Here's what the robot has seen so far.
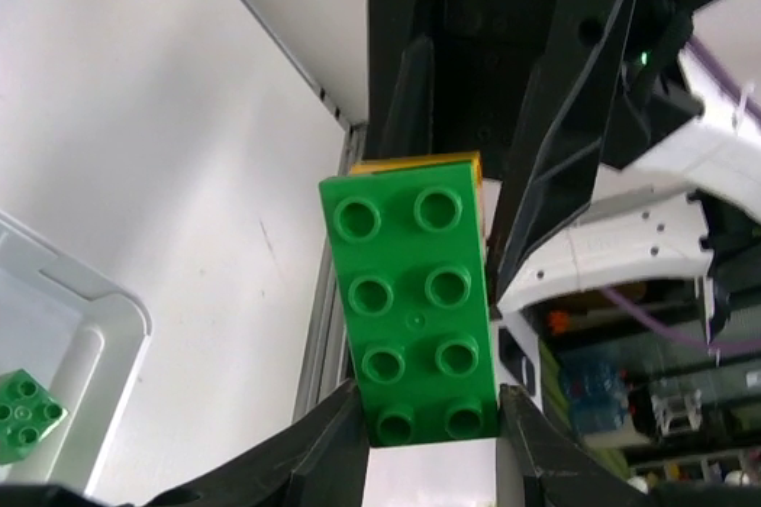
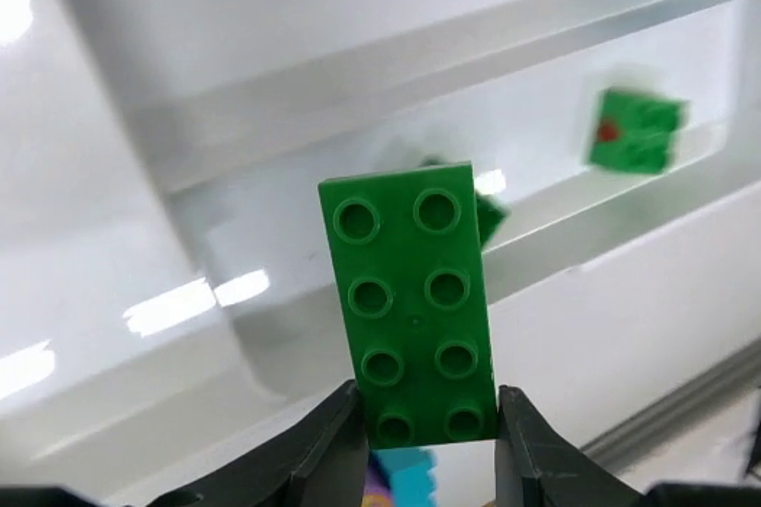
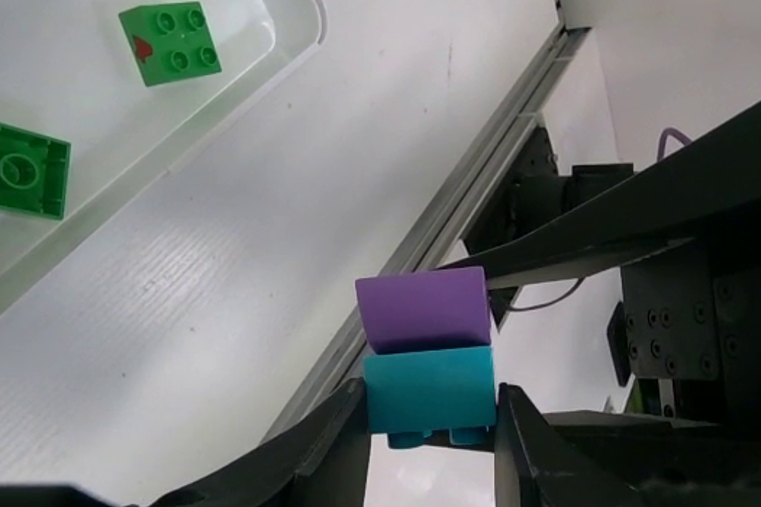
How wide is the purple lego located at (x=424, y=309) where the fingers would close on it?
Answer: Maybe 2.0 cm.
